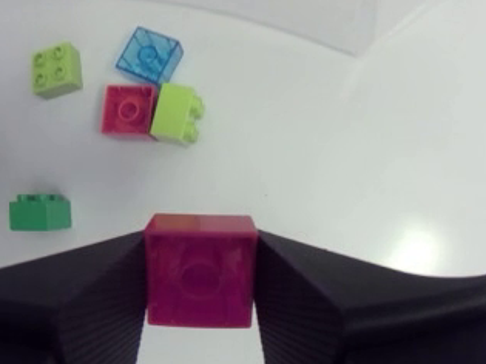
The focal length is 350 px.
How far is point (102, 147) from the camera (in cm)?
23.2
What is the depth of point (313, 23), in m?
0.20
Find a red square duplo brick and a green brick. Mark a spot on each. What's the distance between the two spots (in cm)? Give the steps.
Red square duplo brick: pixel (128, 104), depth ≈ 21.4 cm
Green brick: pixel (56, 64), depth ≈ 22.6 cm
Offset across the image ≈ 6.5 cm
Depth offset = 22.6 − 21.4 = 1.2 cm
Straight-line distance = √(offset across the image² + depth offset²) = √(6.5² + 1.2²) = 6.6 cm
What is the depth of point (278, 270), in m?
0.07
